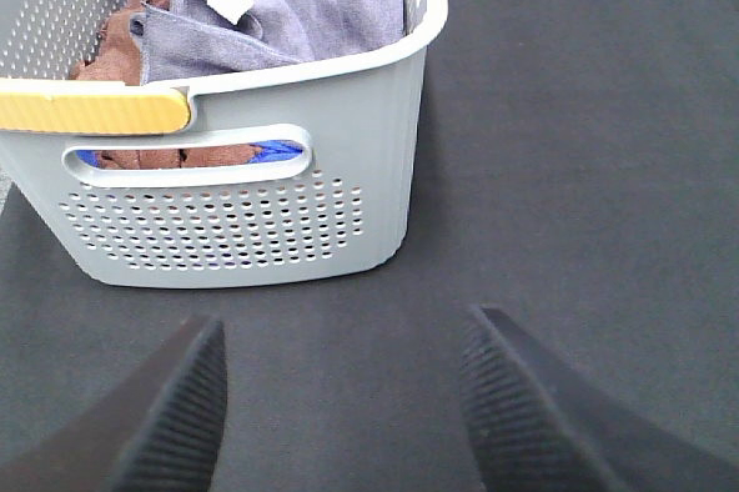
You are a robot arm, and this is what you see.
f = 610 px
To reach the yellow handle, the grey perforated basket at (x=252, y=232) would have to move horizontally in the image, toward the left.
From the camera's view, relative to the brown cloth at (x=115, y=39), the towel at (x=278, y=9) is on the right.
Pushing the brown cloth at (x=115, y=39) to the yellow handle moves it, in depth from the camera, closer
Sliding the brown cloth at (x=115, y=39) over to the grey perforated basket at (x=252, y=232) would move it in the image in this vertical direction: down.
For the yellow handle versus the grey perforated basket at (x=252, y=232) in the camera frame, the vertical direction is up.
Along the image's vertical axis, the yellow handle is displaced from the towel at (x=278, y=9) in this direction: down.
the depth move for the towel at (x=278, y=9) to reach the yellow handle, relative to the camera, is closer
